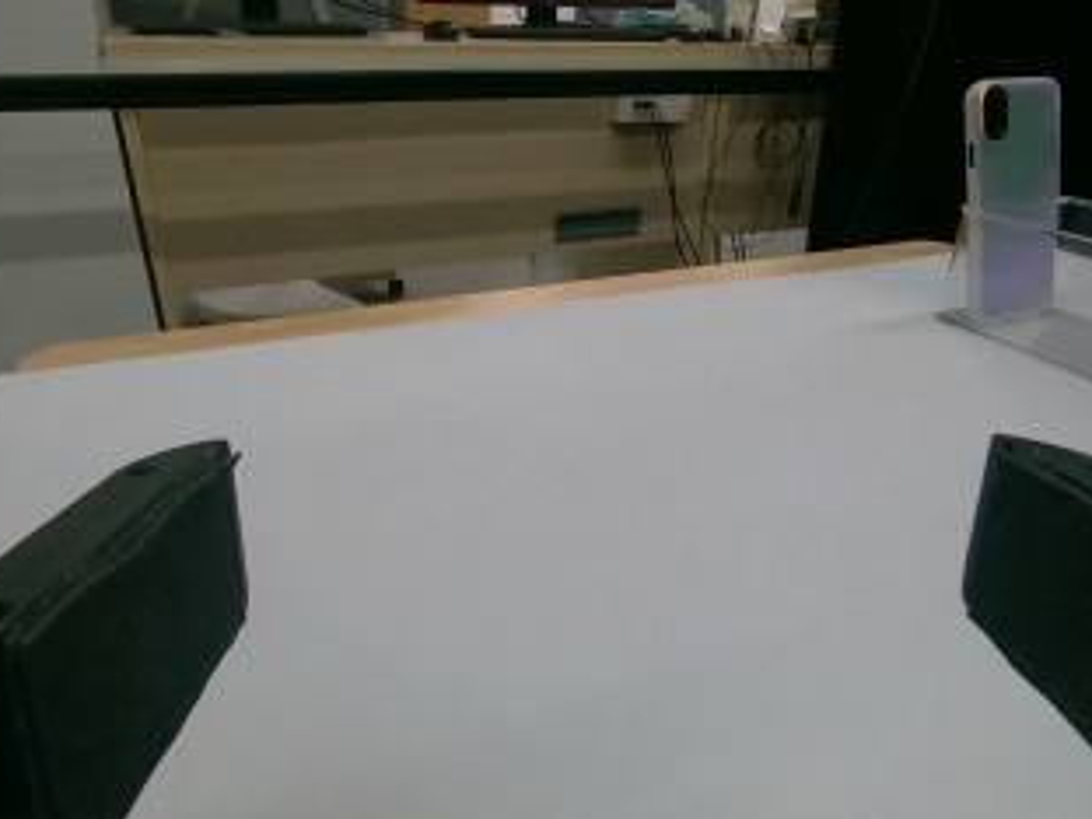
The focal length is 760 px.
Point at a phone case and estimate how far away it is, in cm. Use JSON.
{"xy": [1013, 106], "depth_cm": 45.9}
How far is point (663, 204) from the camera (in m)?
1.717
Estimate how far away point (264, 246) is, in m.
1.433
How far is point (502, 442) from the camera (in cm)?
34.6
